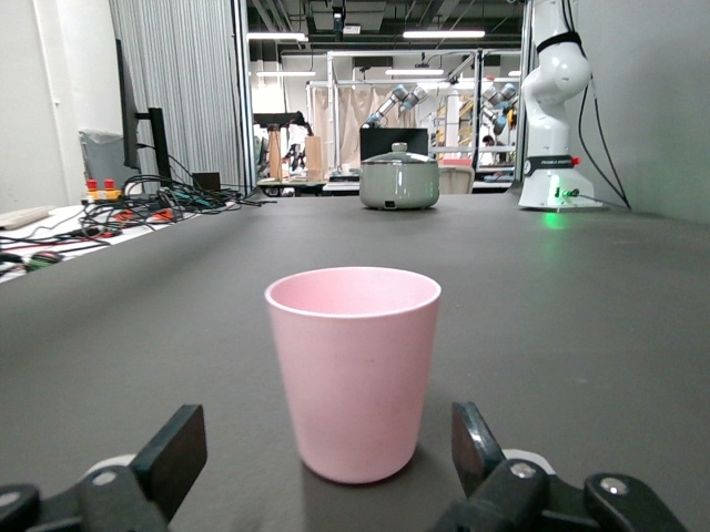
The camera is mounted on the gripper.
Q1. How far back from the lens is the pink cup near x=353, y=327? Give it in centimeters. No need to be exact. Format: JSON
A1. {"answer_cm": 16}

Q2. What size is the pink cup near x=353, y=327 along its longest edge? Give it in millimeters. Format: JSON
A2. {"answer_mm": 101}

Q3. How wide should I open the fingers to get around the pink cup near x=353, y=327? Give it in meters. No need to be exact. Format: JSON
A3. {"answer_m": 0.06}

